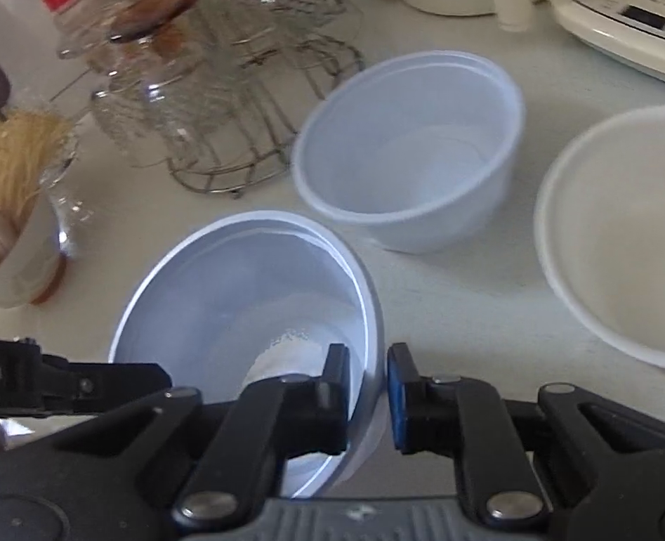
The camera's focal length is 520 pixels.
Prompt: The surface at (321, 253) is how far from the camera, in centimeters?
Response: The camera sees the surface at (321, 253) at a depth of 17.3 cm.

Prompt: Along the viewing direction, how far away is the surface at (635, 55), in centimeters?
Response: From where the picture was taken, the surface at (635, 55) is about 22.7 cm away.

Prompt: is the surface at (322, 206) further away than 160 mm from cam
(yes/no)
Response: yes

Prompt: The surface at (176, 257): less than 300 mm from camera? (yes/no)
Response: yes

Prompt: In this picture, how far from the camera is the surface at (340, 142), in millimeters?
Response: The surface at (340, 142) appears at a camera distance of 282 mm.

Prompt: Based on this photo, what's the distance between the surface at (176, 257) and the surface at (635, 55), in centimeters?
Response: The segment joining the surface at (176, 257) and the surface at (635, 55) has a length of 25.0 cm.

